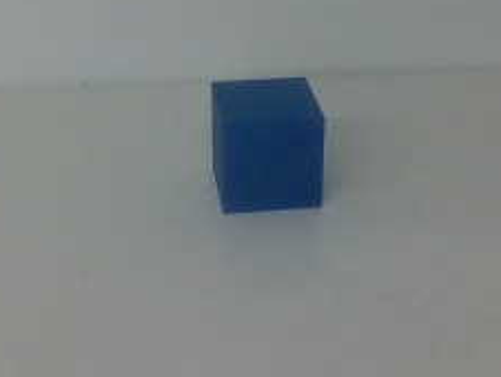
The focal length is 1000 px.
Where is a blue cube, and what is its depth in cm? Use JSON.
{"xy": [269, 120], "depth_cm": 48.2}
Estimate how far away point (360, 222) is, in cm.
49.6
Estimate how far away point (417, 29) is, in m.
0.655
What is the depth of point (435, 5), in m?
0.649
